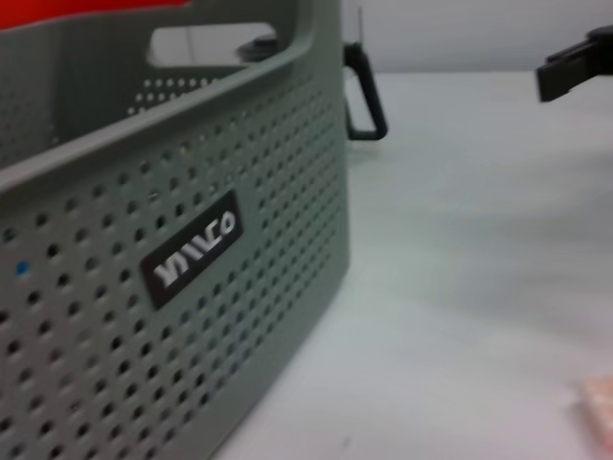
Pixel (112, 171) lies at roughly 18.4 centimeters from the camera.
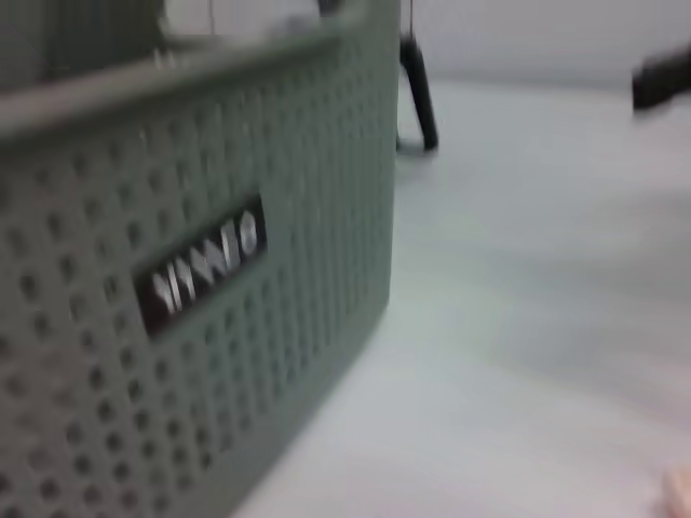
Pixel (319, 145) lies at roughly 24.5 centimeters from the camera.
